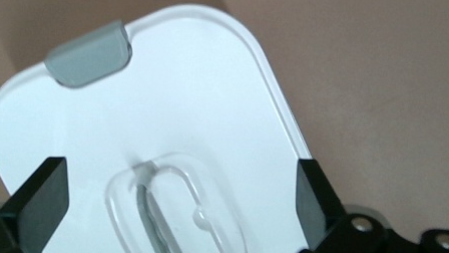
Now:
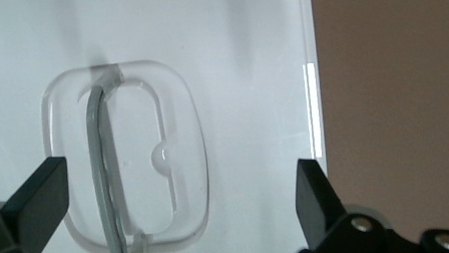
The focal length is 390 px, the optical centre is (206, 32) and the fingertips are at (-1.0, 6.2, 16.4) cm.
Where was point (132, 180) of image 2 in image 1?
[184, 239]
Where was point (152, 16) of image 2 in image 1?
[165, 121]
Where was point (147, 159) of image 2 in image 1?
[191, 221]
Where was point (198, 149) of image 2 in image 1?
[226, 204]
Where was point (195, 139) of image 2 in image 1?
[221, 197]
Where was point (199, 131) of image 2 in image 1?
[223, 191]
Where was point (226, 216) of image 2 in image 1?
[260, 249]
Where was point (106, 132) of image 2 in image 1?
[155, 211]
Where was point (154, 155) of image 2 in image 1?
[195, 217]
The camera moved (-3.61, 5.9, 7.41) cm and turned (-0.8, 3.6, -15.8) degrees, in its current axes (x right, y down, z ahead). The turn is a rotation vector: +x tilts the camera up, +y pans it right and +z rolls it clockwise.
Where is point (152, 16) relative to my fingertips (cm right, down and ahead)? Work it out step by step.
In image 1: (165, 121)
Lens distortion: small
Corrected for the turn = (165, 121) rotated by (0.8, -3.6, 15.8) degrees = (118, 98)
Parallax in y = 98 - 16 = 82 px
Pixels from centre = 98 - 32 = 66 px
Depth = (focal length · move down - pixels from centre · move ahead) / parallax = (390 · 5.9 - 66 · 7.41) / 82 = (2301 - 489.06) / 82 = 1811.94 / 82 = 22.1 cm
Right of the camera = (x - centre x) · depth / focal length = (152 - 206) · 22.1 / 390 = -3.1 cm
Down from the camera = (y - centre y) · depth / focal length = (16 - 32) · 22.1 / 390 = -0.9 cm
Offset = (right, down, depth) - fingertips = (-3.1, -0.9, 22.1) - (-1.0, 6.2, 16.4) = (-2.1, -7.1, 5.7) cm
Between the fingers? no
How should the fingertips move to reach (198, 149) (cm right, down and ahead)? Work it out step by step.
In image 1: (226, 204)
Lens distortion: small
Corrected for the turn = (226, 204) rotated by (0.8, -3.6, 15.8) degrees = (155, 194)
Parallax in y = 194 - 149 = 45 px
Pixels from centre = 194 - 32 = 162 px
Depth = (focal length · move down - pixels from centre · move ahead) / parallax = (390 · 5.9 - 162 · 7.41) / 45 = (2301 - 1200.42) / 45 = 1100.58 / 45 = 24.5 cm
Right of the camera = (x - centre x) · depth / focal length = (198 - 206) · 24.5 / 390 = -0.5 cm
Down from the camera = (y - centre y) · depth / focal length = (149 - 32) · 24.5 / 390 = 7.3 cm
Offset = (right, down, depth) - fingertips = (-0.5, 7.3, 24.5) - (-1.0, 6.2, 16.4) = (0.5, 1.1, 8.1) cm
Between the fingers? no
